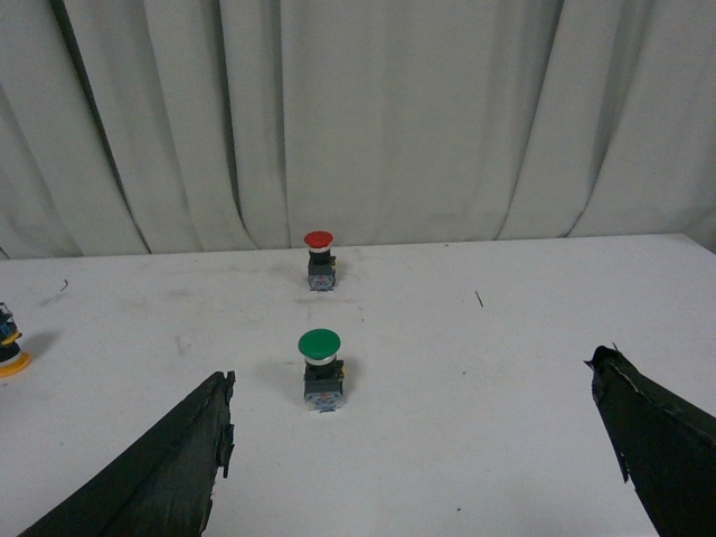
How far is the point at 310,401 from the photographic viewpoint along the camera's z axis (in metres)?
0.419

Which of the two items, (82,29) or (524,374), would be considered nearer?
(524,374)

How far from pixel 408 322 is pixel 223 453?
0.463 metres

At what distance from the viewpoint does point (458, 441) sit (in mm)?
397

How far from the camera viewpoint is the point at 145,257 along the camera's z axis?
710 millimetres

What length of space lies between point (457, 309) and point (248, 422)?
11.36 inches

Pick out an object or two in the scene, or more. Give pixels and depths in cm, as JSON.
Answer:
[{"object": "yellow button", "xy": [9, 352], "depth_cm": 48.1}]

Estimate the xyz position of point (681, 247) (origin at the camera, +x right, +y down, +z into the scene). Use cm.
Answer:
(50.5, -4.1, 69.1)

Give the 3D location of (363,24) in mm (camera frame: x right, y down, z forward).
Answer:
(4, -301, 532)

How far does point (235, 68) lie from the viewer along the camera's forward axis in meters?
0.544

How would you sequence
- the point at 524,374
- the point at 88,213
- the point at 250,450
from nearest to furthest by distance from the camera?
the point at 250,450 < the point at 524,374 < the point at 88,213

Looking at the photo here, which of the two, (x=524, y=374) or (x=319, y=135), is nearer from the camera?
(x=524, y=374)

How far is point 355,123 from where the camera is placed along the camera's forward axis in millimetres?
599

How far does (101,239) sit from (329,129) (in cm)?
40.6

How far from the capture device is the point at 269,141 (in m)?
0.606

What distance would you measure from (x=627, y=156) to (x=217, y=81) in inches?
22.35

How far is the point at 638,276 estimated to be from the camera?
2.044ft

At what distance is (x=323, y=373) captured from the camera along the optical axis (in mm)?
407
